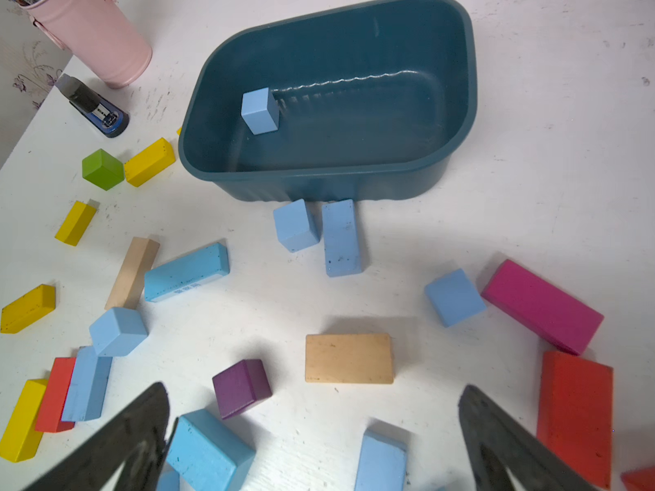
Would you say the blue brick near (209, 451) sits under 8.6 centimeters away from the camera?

No.

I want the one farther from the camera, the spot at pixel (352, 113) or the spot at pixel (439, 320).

The spot at pixel (352, 113).

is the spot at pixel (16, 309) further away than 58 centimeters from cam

No.

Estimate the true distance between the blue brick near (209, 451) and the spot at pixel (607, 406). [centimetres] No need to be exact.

25 centimeters.

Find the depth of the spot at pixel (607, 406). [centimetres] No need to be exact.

17 centimeters.

